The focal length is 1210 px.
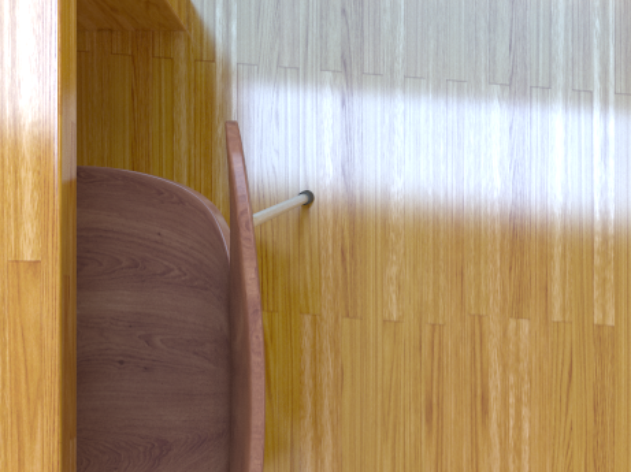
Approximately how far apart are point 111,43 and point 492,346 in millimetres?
603

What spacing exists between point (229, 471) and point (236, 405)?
11 cm

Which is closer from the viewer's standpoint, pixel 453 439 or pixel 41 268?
pixel 41 268

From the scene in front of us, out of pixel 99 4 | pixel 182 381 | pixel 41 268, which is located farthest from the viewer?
pixel 99 4

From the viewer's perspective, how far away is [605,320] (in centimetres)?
148

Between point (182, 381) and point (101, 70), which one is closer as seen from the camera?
point (182, 381)

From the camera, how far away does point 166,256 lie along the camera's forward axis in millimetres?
1137

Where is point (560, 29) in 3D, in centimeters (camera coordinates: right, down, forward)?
(30, -26, 151)

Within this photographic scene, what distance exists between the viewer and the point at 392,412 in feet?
4.89

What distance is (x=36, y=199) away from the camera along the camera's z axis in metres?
0.91

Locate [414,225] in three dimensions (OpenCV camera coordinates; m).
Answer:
(0.12, -0.01, 1.50)

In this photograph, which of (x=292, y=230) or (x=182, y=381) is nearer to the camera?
(x=182, y=381)

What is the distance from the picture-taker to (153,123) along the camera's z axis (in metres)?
1.53

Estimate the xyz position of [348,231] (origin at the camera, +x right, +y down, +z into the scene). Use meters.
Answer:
(0.04, 0.00, 1.51)

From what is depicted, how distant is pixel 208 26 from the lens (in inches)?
60.4

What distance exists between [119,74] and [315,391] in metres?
0.46

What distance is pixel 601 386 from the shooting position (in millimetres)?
1479

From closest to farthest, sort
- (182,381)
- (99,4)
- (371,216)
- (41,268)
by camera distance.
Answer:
(41,268) → (182,381) → (99,4) → (371,216)

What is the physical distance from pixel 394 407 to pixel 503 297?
19 centimetres

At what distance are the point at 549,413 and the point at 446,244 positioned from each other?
0.81 ft

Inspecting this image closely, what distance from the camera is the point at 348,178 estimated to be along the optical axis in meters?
1.51

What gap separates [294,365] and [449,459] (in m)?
0.22

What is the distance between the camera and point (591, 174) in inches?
59.0
